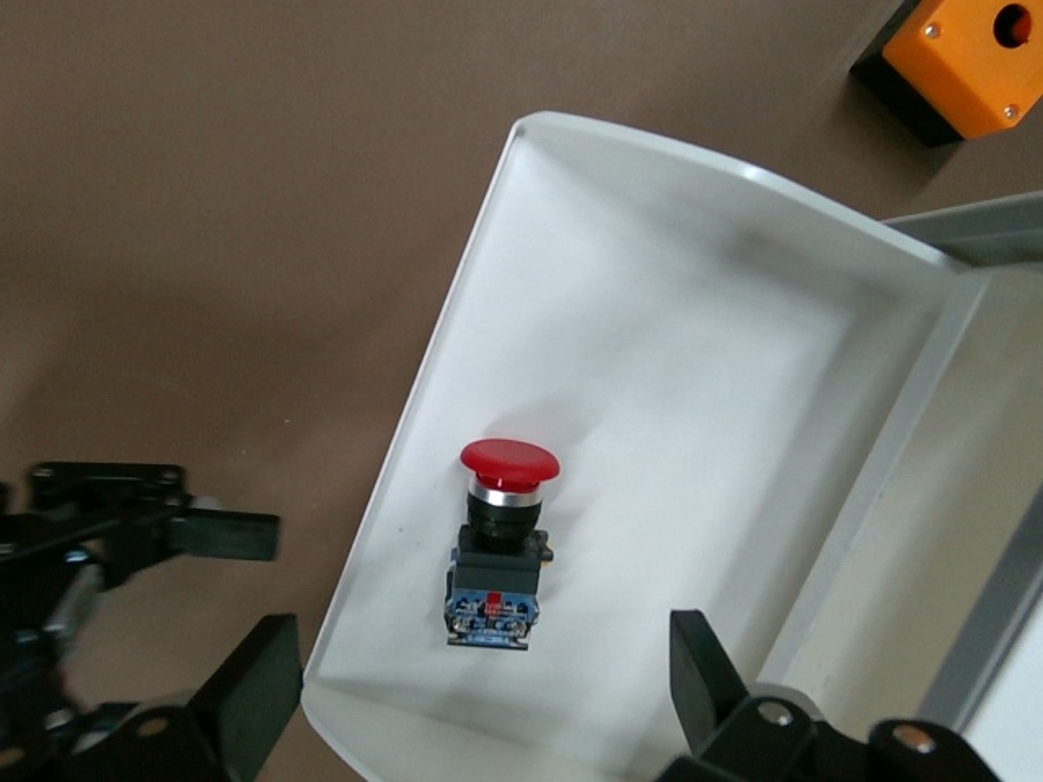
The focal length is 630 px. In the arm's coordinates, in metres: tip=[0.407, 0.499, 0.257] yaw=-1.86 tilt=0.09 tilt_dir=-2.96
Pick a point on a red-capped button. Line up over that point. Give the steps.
Red-capped button: pixel (509, 465)
Spot straight below the gripper: (486, 511)
Error right in the image ≈ 0.008 m
Error up in the image ≈ 0.018 m
Image right, in the arm's axes = (cos(yaw), sin(yaw)) = (cos(-1.86), sin(-1.86)) = (-0.285, -0.958)
Image up, in the arm's axes = (-sin(yaw), cos(yaw)) = (0.958, -0.285)
Move = error right * image right + error up * image up = 0.008 * (-0.285, -0.958) + 0.018 * (0.958, -0.285) = (0.015, -0.013) m
Target = tip + move = (0.407, 0.499) + (0.015, -0.013) = (0.422, 0.486) m
Distance to move = sqrt(0.015^2 + (-0.013)^2) = 0.01985 m
Already lined up (within 0.02 m)? 0.01985 < 0.02, so yes
